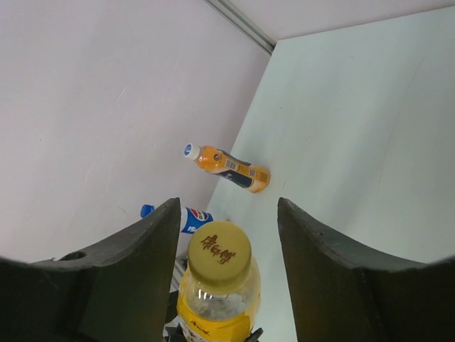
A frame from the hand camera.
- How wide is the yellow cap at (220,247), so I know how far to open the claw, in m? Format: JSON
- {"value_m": 0.029}
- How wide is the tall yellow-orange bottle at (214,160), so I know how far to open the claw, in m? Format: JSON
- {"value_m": 0.050}
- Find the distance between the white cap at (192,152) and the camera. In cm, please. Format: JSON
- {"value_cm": 55.4}
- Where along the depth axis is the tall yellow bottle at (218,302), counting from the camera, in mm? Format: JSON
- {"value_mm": 149}
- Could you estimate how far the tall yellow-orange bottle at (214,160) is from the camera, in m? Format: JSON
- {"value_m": 0.569}
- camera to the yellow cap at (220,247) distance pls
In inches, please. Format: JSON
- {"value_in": 5.1}
